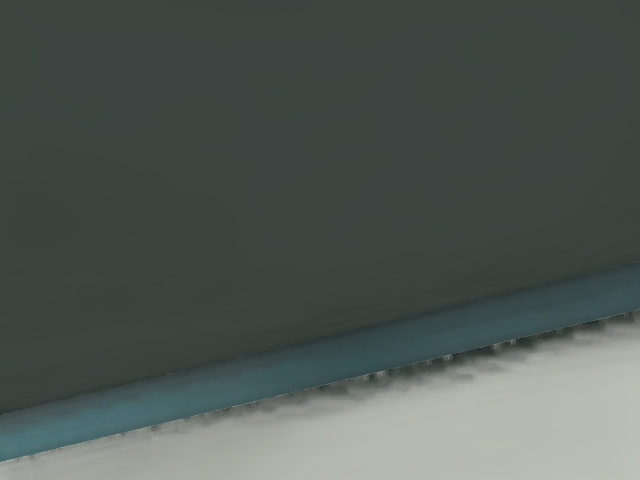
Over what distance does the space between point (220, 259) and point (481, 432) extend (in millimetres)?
284

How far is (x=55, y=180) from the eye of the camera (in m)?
0.201

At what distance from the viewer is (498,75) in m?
0.201

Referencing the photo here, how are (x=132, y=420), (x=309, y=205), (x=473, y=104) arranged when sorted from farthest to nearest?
1. (x=132, y=420)
2. (x=309, y=205)
3. (x=473, y=104)

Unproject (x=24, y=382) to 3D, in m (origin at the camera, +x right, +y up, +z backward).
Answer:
(-0.676, -0.326, -0.819)

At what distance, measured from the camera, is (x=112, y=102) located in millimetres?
161

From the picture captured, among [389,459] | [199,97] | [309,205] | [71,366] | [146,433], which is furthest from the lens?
[146,433]

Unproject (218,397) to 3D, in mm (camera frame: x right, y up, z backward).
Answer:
(-382, -593, -1348)

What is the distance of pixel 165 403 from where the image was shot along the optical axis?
1358 millimetres

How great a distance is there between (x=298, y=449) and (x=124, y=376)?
1.152 meters

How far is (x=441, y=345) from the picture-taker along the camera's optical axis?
1.337m

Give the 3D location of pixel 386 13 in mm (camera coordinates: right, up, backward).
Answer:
(28, 95, -150)

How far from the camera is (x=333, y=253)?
1.434 feet

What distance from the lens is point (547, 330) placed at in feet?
4.335

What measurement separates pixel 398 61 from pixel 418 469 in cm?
17.6

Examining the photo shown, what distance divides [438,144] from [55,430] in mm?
1745

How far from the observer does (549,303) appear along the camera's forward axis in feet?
4.436

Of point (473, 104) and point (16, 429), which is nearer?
point (473, 104)

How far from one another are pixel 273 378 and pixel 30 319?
1.045 meters

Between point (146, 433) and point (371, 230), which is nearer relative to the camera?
point (371, 230)

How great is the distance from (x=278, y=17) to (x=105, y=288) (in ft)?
1.125

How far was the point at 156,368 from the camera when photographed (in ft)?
3.719

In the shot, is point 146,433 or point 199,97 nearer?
point 199,97
